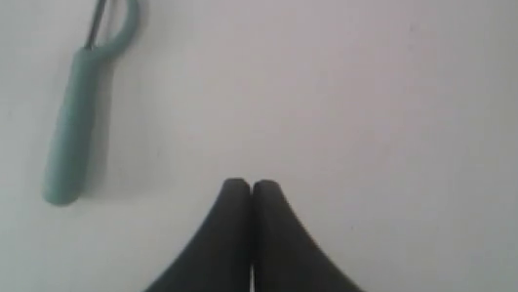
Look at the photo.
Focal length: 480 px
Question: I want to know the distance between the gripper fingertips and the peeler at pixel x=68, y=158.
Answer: 20.1 cm

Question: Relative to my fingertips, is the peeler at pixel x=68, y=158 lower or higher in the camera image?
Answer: higher

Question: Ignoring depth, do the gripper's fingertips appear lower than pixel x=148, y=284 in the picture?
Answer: no

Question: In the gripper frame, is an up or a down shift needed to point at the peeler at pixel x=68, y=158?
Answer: down

